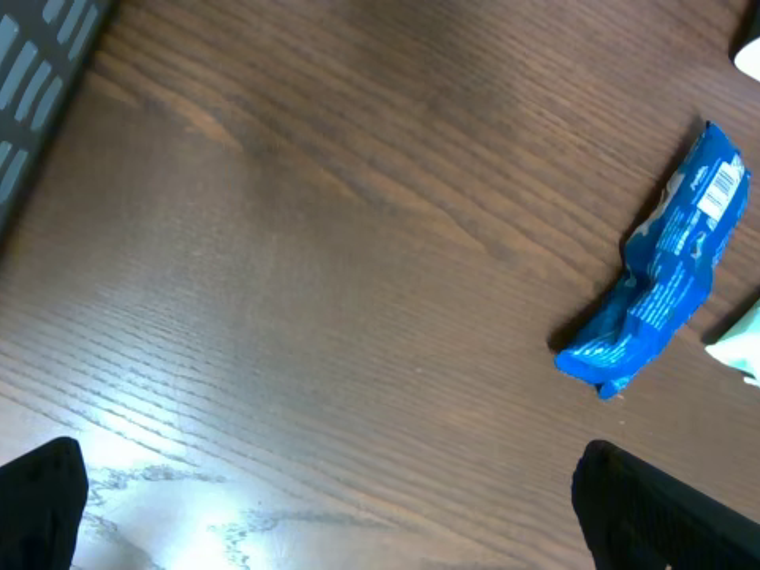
Q1. How long is the blue packet from one end to the other, in millimetres?
A1. about 165 mm

